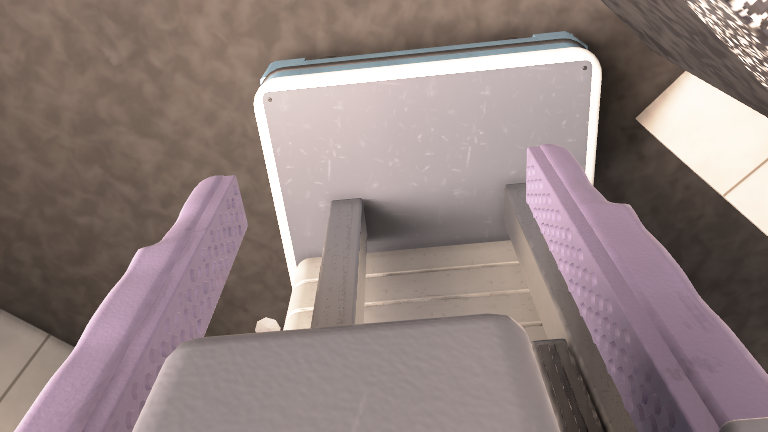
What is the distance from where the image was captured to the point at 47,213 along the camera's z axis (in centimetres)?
128.4

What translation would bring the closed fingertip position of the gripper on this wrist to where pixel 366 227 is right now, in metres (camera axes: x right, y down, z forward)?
(-0.031, 0.029, 0.881)

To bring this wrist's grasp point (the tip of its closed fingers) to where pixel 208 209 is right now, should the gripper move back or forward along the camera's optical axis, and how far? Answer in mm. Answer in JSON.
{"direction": "back", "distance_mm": 21}

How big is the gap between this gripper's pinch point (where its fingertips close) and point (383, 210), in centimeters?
86.5

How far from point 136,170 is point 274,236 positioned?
1.045 ft

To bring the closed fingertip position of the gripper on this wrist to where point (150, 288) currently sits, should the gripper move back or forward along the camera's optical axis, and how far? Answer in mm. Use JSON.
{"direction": "back", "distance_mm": 52}

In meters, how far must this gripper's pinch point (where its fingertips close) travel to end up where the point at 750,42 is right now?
0.241

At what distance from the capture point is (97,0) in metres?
1.074

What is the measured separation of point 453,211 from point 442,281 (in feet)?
0.447

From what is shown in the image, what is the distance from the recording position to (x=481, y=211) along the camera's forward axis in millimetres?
1035

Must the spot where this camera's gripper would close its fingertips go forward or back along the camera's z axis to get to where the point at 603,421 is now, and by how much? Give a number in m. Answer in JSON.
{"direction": "forward", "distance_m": 0.391}

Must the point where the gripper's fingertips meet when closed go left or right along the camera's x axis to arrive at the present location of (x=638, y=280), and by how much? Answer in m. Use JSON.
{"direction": "right", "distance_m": 0.045}

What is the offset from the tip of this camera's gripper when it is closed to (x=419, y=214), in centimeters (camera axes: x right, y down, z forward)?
(6.3, 0.6, 86.9)

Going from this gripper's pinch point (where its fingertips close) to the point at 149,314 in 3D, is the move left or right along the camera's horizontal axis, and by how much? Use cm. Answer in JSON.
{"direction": "left", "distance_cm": 4.4}

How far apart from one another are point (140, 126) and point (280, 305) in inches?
20.12

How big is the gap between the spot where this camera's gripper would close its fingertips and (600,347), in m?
0.077

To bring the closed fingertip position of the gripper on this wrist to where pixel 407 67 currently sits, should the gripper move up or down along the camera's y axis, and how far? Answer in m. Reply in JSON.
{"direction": "up", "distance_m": 0.223}

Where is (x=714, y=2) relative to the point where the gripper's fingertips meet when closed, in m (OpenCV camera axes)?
(0.162, -0.096, 0.120)

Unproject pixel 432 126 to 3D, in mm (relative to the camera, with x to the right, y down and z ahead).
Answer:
(79, -146, 960)

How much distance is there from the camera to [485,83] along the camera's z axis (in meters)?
0.926
